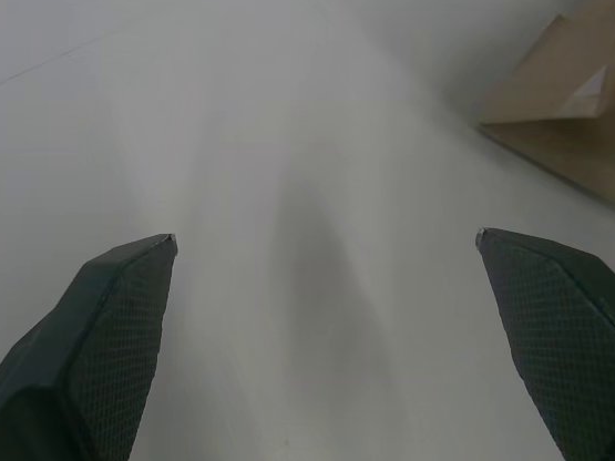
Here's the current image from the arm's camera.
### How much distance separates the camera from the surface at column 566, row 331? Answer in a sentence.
The surface at column 566, row 331 sits 0.071 metres from the camera.

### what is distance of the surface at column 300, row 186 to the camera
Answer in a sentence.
The depth of the surface at column 300, row 186 is 0.159 metres.

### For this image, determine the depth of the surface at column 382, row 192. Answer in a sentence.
The range from the camera to the surface at column 382, row 192 is 0.159 metres.

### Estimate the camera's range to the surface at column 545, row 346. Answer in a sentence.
The range from the camera to the surface at column 545, row 346 is 0.076 metres.

